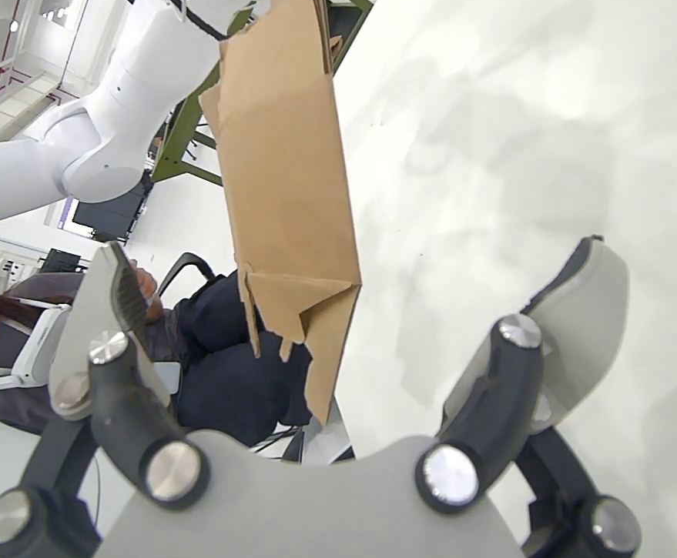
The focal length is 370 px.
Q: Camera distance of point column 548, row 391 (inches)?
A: 3.3 in
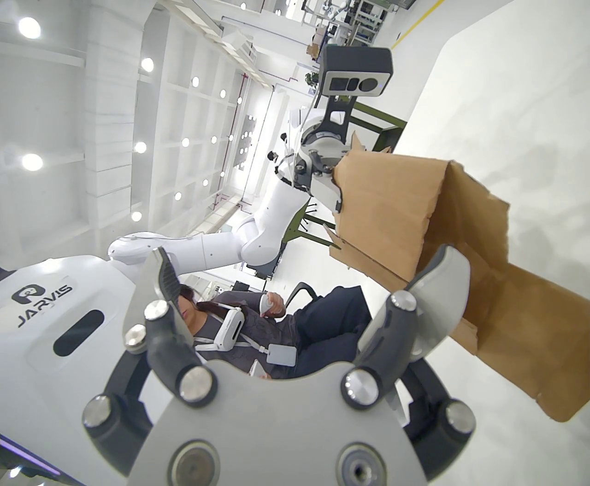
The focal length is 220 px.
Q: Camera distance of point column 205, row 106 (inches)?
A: 210.4 in
